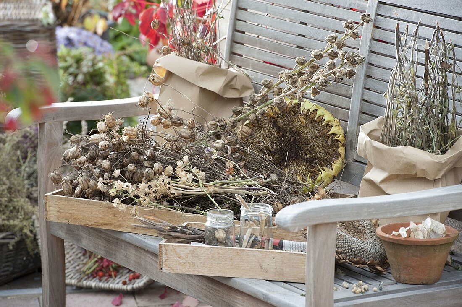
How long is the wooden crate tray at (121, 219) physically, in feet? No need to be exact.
2 ft
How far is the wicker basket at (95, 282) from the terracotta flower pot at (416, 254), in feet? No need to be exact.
4 ft
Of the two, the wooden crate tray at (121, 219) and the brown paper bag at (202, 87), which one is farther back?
the brown paper bag
